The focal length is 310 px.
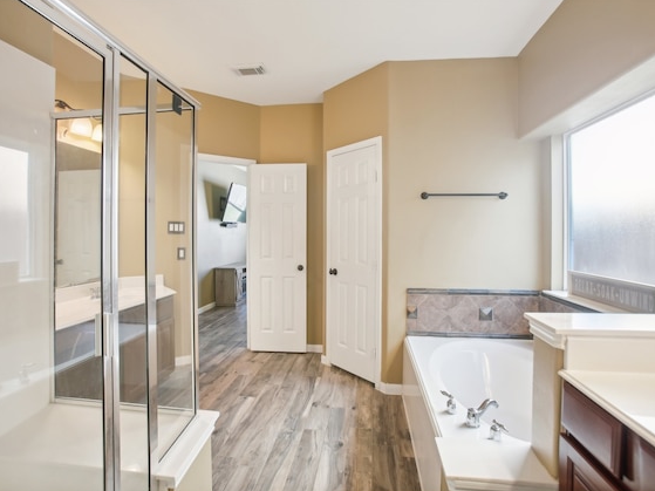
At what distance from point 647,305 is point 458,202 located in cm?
130

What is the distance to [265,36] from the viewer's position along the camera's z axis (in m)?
2.30

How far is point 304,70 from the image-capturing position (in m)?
2.77

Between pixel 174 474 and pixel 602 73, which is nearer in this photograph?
pixel 174 474

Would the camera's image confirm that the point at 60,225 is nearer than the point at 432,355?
Yes

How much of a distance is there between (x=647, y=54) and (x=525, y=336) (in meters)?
1.93

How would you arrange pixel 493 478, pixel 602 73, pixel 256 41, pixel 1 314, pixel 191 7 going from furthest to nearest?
pixel 256 41 > pixel 191 7 > pixel 602 73 > pixel 1 314 > pixel 493 478

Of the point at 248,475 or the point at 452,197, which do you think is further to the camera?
the point at 452,197

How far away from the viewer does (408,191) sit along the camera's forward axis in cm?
256

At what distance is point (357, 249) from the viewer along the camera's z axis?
2810mm

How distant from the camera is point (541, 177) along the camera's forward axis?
2.43m

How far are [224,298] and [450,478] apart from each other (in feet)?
16.2

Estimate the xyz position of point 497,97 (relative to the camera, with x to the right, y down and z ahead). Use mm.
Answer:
(1338, -1162, 2466)

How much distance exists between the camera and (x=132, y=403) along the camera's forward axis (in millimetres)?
1410

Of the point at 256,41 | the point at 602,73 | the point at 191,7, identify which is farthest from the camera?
the point at 256,41

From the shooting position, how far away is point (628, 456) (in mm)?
688

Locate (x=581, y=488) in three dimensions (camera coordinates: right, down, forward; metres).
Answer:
(0.69, 0.66, 0.84)

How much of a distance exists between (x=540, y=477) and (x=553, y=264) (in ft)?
5.78

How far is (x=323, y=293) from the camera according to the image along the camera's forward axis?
3.40 metres

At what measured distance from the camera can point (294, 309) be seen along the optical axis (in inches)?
137

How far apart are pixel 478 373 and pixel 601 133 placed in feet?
5.76

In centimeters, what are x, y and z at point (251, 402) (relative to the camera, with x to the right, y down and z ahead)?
(-58, 120, 241)

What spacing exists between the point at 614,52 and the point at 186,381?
8.86 feet
